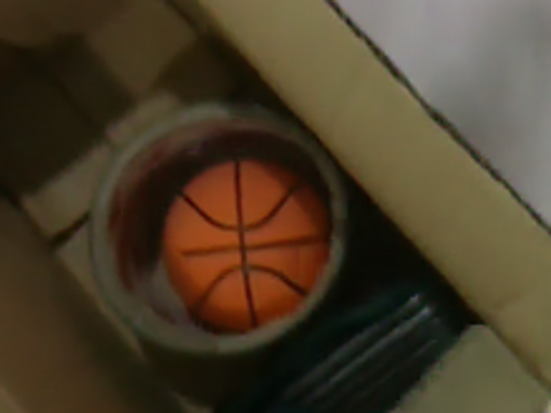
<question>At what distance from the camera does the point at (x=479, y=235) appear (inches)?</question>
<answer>About 10.3 inches from the camera.</answer>
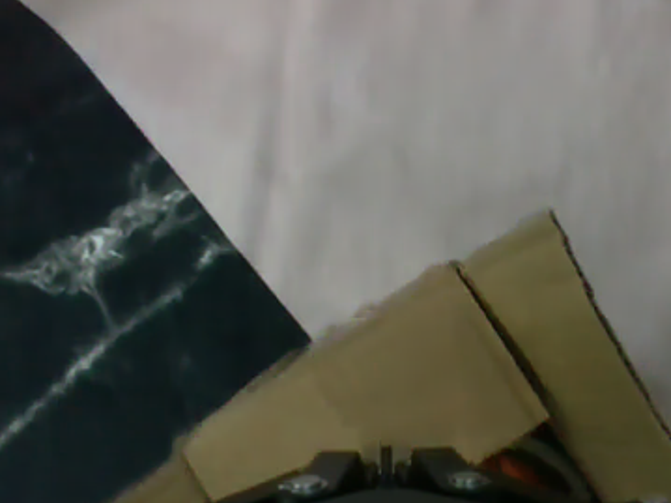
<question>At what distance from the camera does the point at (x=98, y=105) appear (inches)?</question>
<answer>About 16.5 inches from the camera.</answer>
